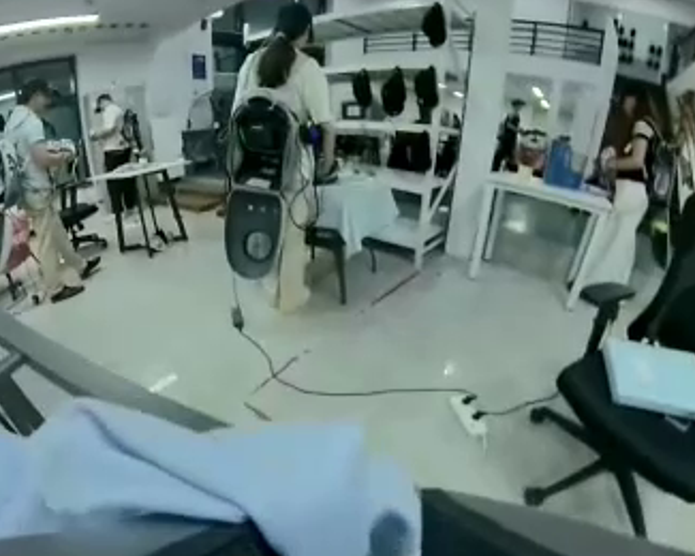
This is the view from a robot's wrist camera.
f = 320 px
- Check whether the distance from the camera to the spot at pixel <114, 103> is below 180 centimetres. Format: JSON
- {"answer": false}
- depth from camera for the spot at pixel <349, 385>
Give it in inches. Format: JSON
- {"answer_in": 52.2}
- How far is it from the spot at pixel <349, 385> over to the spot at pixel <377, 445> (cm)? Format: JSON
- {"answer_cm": 33.0}
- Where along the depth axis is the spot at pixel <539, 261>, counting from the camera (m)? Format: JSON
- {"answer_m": 2.506}
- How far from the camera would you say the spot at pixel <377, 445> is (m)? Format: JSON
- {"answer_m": 1.040}
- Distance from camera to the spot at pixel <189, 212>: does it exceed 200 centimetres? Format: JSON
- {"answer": true}
